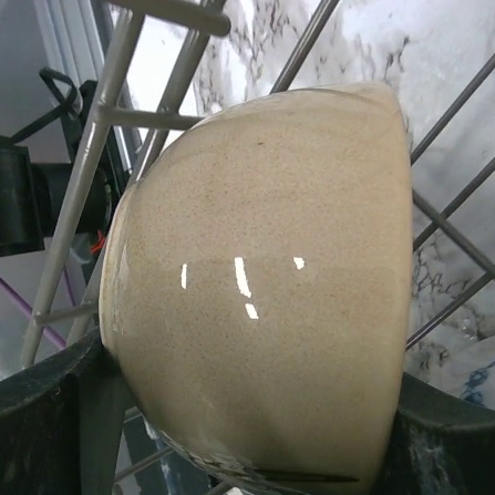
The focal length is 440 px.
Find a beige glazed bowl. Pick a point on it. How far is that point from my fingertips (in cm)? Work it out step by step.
Where the fingertips would meet: pixel (230, 326), depth ~ 14.9 cm
Beige glazed bowl: pixel (257, 281), depth ~ 7.5 cm
Forward = object depth - fingertip depth = 7.5 - 14.9 = -7.4 cm
Right of the fingertips ~ 0.8 cm
Down from the fingertips ~ -1.7 cm
Straight-line distance = sqrt(forward**2 + right**2 + down**2) = sqrt((-7.4)**2 + 0.8**2 + (-1.7)**2) = 7.6 cm
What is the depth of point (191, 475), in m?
0.083
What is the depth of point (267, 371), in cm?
7.5
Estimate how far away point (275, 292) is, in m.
0.074
